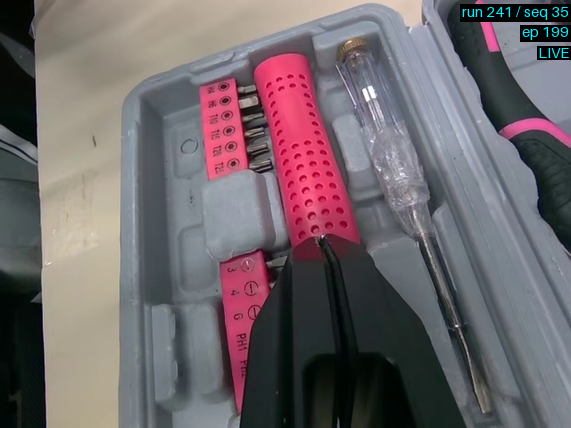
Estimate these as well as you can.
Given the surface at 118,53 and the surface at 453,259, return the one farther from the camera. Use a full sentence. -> Comparing how far the surface at 118,53 and the surface at 453,259 are from the camera, the farther is the surface at 118,53.
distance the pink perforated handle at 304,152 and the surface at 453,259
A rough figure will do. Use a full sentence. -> The direct distance between the pink perforated handle at 304,152 and the surface at 453,259 works out to 6 cm.
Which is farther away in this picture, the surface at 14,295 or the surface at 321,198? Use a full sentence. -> When the surface at 14,295 and the surface at 321,198 are compared by camera distance, the farther is the surface at 14,295.
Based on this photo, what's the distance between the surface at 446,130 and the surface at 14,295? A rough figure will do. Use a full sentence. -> The surface at 446,130 and the surface at 14,295 sit about 32 cm from each other.
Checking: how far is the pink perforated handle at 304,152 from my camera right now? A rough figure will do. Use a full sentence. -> The pink perforated handle at 304,152 is at a depth of 12 cm.
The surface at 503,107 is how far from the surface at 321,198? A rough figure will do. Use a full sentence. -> A string stretched from the surface at 321,198 to the surface at 503,107 would measure 7 cm.
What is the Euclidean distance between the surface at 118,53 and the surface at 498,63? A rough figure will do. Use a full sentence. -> Measured point to point, the surface at 118,53 and the surface at 498,63 are 18 cm apart.
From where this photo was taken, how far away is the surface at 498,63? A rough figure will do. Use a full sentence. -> The picture puts the surface at 498,63 at a depth of 12 cm.
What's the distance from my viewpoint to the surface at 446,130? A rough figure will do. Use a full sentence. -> The estimated depth of the surface at 446,130 from the camera is 12 cm.
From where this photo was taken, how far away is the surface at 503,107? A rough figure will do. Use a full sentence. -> The distance from the camera to the surface at 503,107 comes out to 12 cm.
